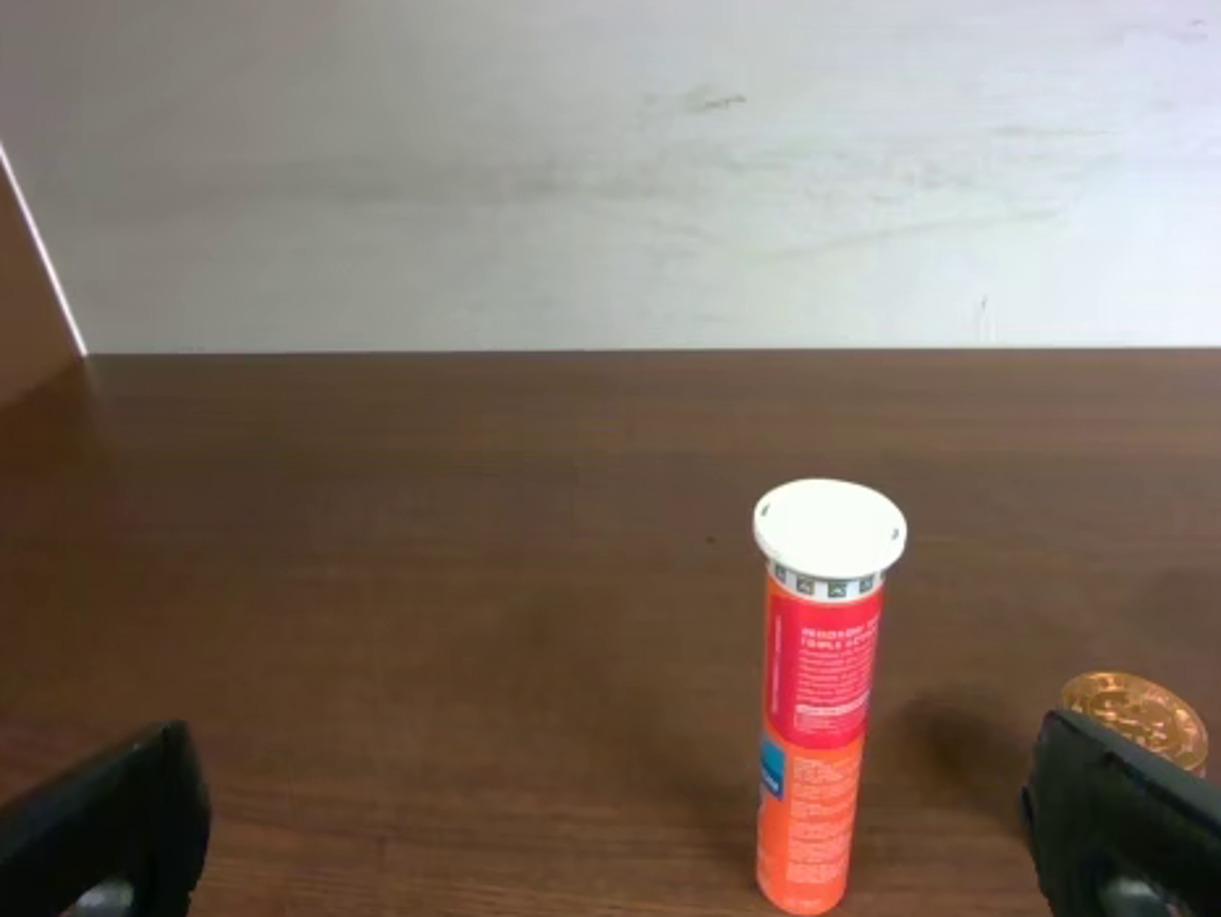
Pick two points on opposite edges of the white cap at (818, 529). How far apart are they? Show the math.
Real size: about 3.2 cm
Opposite edges: (755, 529), (905, 529)
Size in the image = 905 - 755 = 150 px
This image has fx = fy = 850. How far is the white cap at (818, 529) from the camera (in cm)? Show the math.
Depth = focal length * real size / size in the image = 850 * 3.2 / 150 = 18.1 cm
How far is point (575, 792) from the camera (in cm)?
29.9
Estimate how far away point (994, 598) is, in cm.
37.3
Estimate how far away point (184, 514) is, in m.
0.481
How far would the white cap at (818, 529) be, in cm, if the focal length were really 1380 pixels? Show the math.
Depth = focal length * real size / size in the image = 1380 * 3.2 / 150 = 29.4 cm
